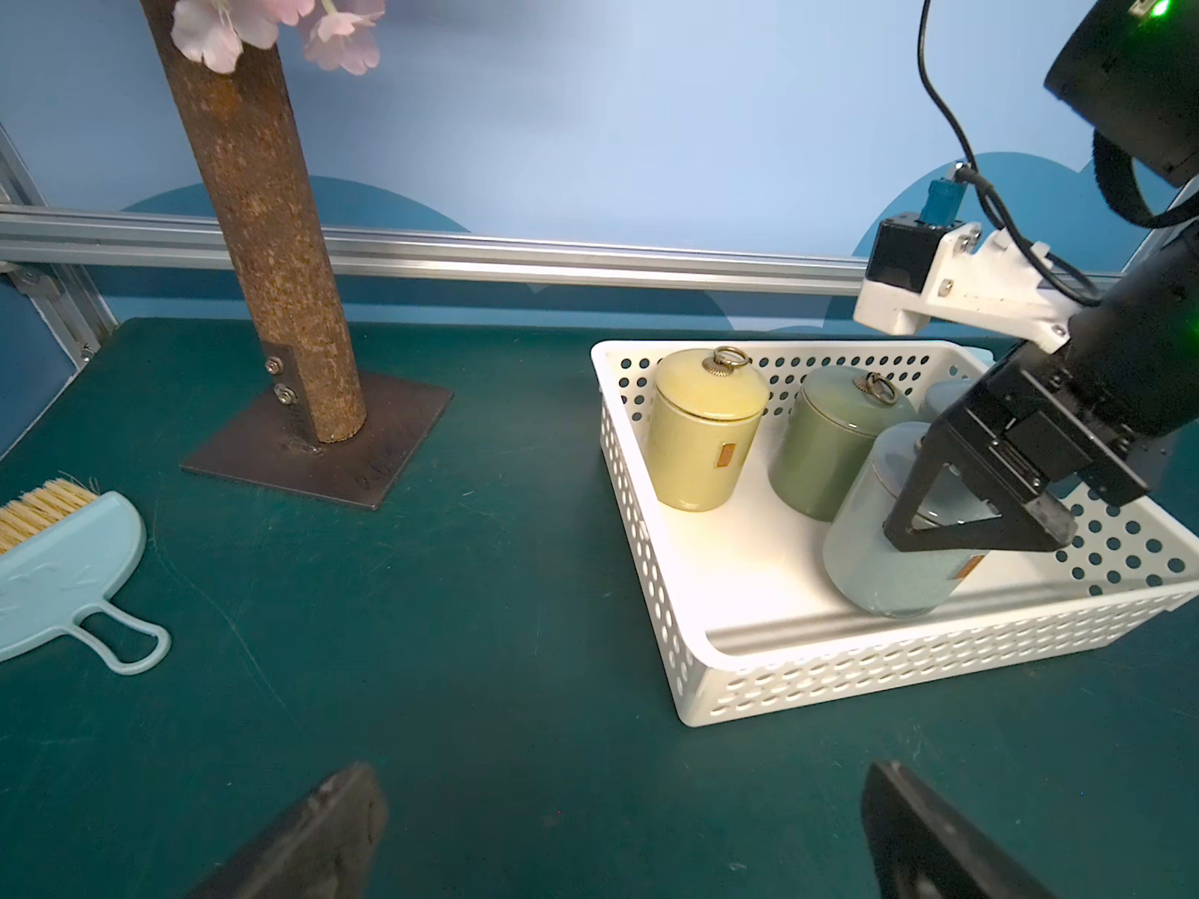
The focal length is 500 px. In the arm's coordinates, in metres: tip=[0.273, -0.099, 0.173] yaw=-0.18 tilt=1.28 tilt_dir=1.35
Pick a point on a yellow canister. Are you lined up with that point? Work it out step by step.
Yellow canister: at (699, 437)
Where the gripper would land if it went straight down: below the picture
Offset right in the picture ≈ 0.063 m
Offset up in the picture ≈ 0.223 m
Picture right, in the arm's axes = (cos(yaw), sin(yaw)) = (cos(-0.18), sin(-0.18)) = (0.984, -0.179)
Picture up, in the arm's axes = (-sin(yaw), cos(yaw)) = (0.179, 0.984)
Move = offset right * picture right + offset up * picture up = 0.063 * (0.984, -0.179) + 0.223 * (0.179, 0.984) = (0.102, 0.208) m
Goal = tip + move = (0.273, -0.099) + (0.102, 0.208) = (0.375, 0.109) m
Distance to move = sqrt(0.102^2 + 0.208^2) = 0.232 m
Lined up (within 0.02 m)? 0.232 >= 0.02, so no
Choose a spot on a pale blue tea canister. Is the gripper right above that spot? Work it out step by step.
Pale blue tea canister: at (887, 546)
Where the gripper would land if it went straight down: below the picture
Offset right in the picture ≈ 0.158 m
Offset up in the picture ≈ 0.143 m
Picture right, in the arm's axes = (cos(yaw), sin(yaw)) = (cos(-0.18), sin(-0.18)) = (0.984, -0.179)
Picture up, in the arm's axes = (-sin(yaw), cos(yaw)) = (0.179, 0.984)
Move = offset right * picture right + offset up * picture up = 0.158 * (0.984, -0.179) + 0.143 * (0.179, 0.984) = (0.181, 0.112) m
Goal = tip + move = (0.273, -0.099) + (0.181, 0.112) = (0.454, 0.013) m
Distance to move = sqrt(0.181^2 + 0.112^2) = 0.213 m
Lined up (within 0.02 m)? 0.213 >= 0.02, so no
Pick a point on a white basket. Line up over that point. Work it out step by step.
White basket: at (847, 669)
Where the gripper would land if it went straight down: below the picture
Offset right in the picture ≈ 0.128 m
Offset up in the picture ≈ 0.088 m
Picture right, in the arm's axes = (cos(yaw), sin(yaw)) = (cos(-0.18), sin(-0.18)) = (0.984, -0.179)
Picture up, in the arm's axes = (-sin(yaw), cos(yaw)) = (0.179, 0.984)
Move = offset right * picture right + offset up * picture up = 0.128 * (0.984, -0.179) + 0.088 * (0.179, 0.984) = (0.142, 0.064) m
Goal = tip + move = (0.273, -0.099) + (0.142, 0.064) = (0.415, -0.035) m
Distance to move = sqrt(0.142^2 + 0.064^2) = 0.156 m
Lined up to begin with (within 0.02 m)? 0.156 >= 0.02, so no
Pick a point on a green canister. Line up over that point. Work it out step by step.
Green canister: at (831, 443)
Where the gripper would land if it went straight down: below the picture
Offset right in the picture ≈ 0.156 m
Offset up in the picture ≈ 0.231 m
Picture right, in the arm's axes = (cos(yaw), sin(yaw)) = (cos(-0.18), sin(-0.18)) = (0.984, -0.179)
Picture up, in the arm's axes = (-sin(yaw), cos(yaw)) = (0.179, 0.984)
Move = offset right * picture right + offset up * picture up = 0.156 * (0.984, -0.179) + 0.231 * (0.179, 0.984) = (0.195, 0.199) m
Goal = tip + move = (0.273, -0.099) + (0.195, 0.199) = (0.468, 0.100) m
Distance to move = sqrt(0.195^2 + 0.199^2) = 0.279 m
Lined up to begin with (within 0.02 m)? 0.279 >= 0.02, so no
